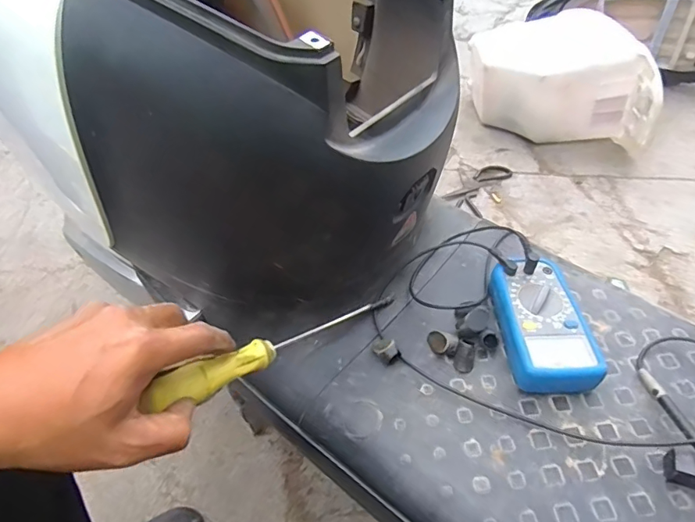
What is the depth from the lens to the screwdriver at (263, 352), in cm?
39.1
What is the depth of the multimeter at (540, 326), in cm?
44.6
